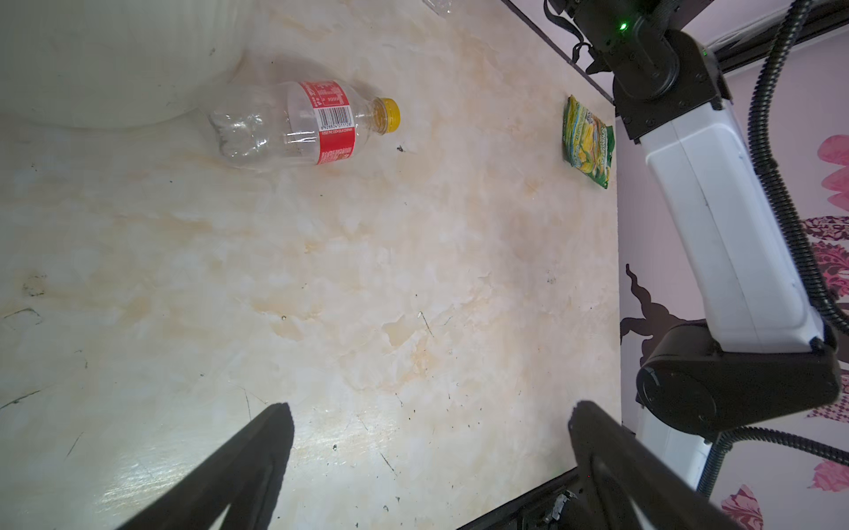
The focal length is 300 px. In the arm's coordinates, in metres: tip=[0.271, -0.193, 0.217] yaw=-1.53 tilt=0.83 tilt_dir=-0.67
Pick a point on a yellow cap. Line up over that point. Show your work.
Yellow cap: pixel (393, 113)
Where the gripper would land: (289, 340)
Error right in the image ≈ 0.074 m
Error up in the image ≈ 0.201 m
Image right, in the arm's axes = (cos(yaw), sin(yaw)) = (cos(-1.53), sin(-1.53)) = (0.041, -0.999)
Image up, in the arm's axes = (-sin(yaw), cos(yaw)) = (0.999, 0.041)
Move = error right × image right + error up × image up = 0.074 × (0.041, -0.999) + 0.201 × (0.999, 0.041) = (0.204, -0.066) m
New position = tip + move = (0.271, -0.193) + (0.204, -0.066) = (0.475, -0.259) m
Distance to move = √(0.204² + (-0.066)²) = 0.214 m
Lined up already (within 0.02 m)? 0.214 ≥ 0.02, so no
